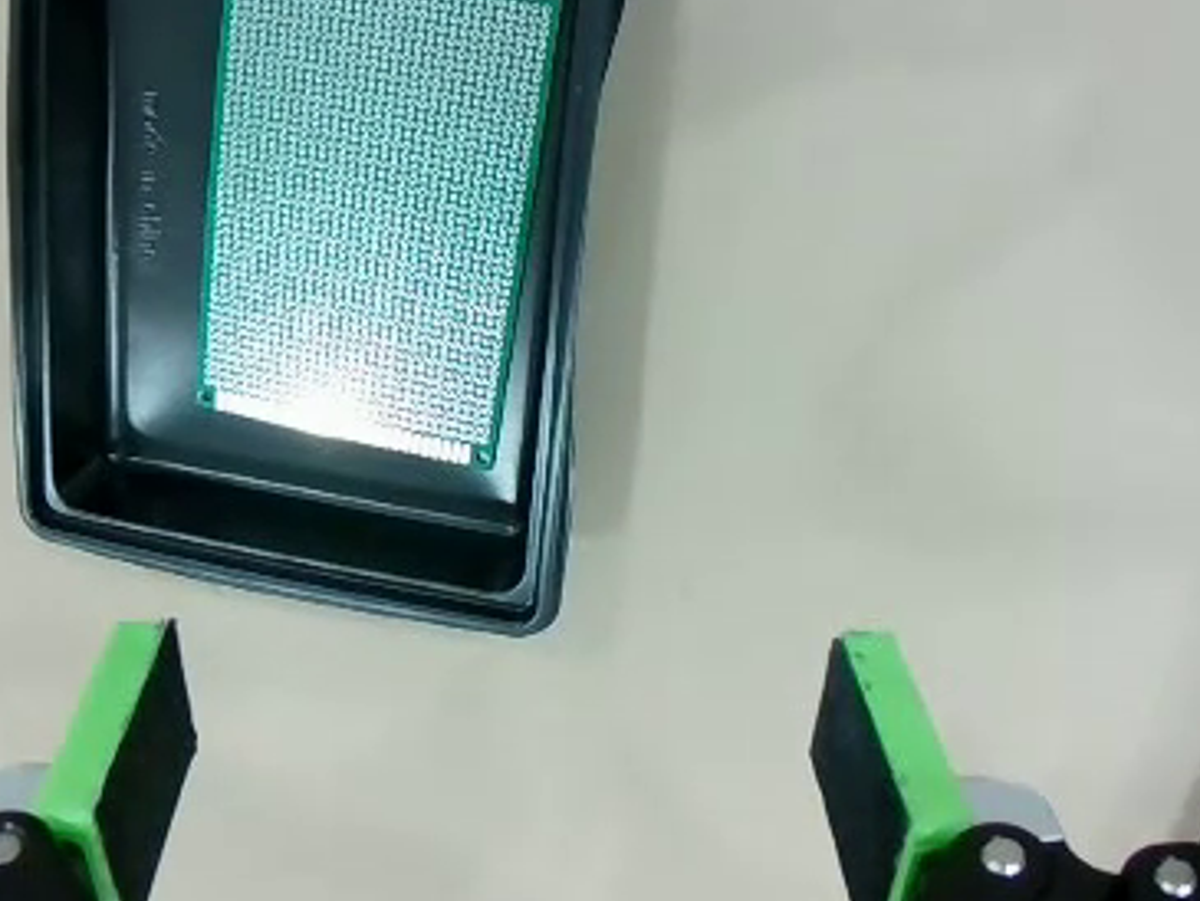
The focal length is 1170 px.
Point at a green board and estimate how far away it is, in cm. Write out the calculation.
Position in the image: (379, 73)
Opposite edges: (211, 175), (527, 220)
Apparent size = √((527 − 211)² + (220 − 175)²) = 319 px
Actual size ≈ 7.9 cm
Distance from the camera = focal length × actual size ÷ apparent size = 1170 × 7.9 ÷ 319 = 29.0 cm
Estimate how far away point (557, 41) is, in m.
0.255
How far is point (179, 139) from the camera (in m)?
0.281
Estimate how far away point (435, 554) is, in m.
0.283
